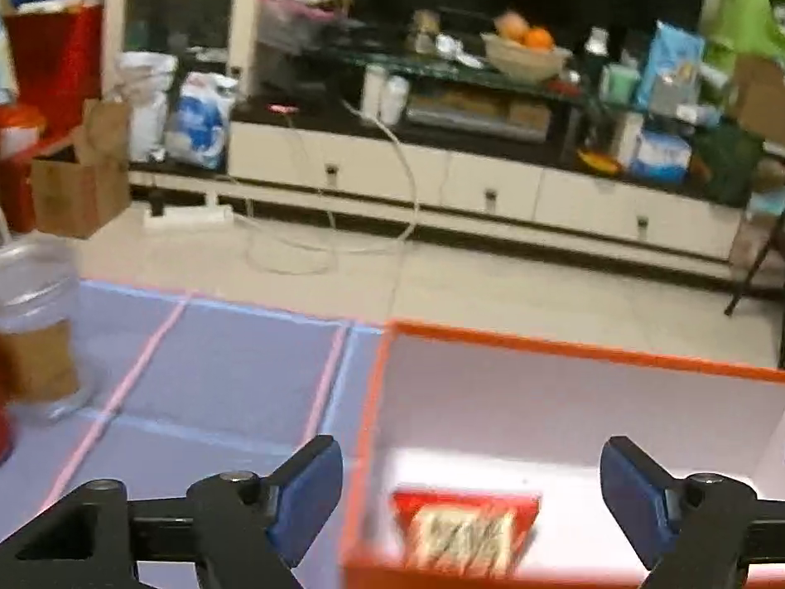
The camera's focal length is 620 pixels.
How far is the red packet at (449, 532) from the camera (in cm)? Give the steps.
Real size ~ 7.3 cm
Edges: (398, 529), (530, 537)
Size in the image = sqrt((530 - 398)**2 + (537 - 529)**2) = 132 px
Distance from the camera = focal length * real size / size in the image = 620 * 7.3 / 132 = 34.3 cm
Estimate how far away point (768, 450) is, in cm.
40.6
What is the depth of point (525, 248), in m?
1.672
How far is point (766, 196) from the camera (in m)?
1.569
